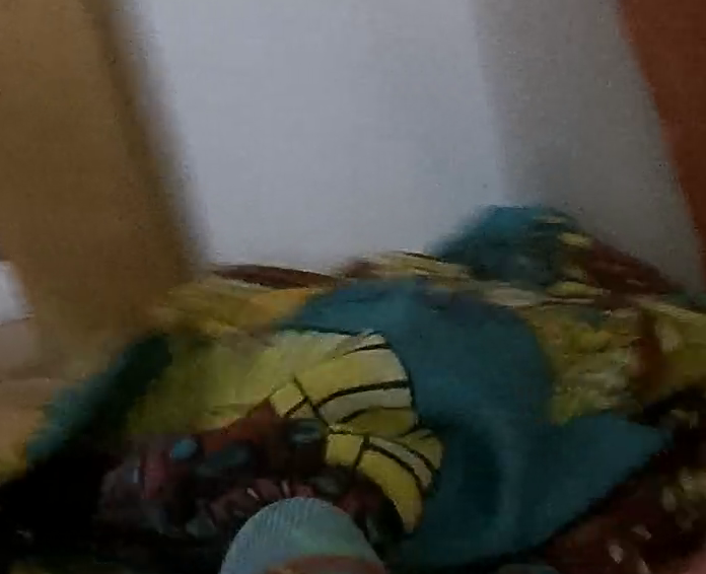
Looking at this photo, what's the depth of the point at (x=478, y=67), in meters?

0.282m.

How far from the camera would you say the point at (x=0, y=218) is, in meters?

0.294m.

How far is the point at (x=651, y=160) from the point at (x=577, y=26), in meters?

0.056m.

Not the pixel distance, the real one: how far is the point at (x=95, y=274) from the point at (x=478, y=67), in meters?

0.217m.

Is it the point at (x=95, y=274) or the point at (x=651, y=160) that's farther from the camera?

The point at (x=95, y=274).

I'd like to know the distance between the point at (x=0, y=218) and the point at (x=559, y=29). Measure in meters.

0.280m.

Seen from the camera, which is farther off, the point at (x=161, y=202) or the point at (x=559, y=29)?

The point at (x=161, y=202).

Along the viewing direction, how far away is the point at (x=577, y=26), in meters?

0.212m.

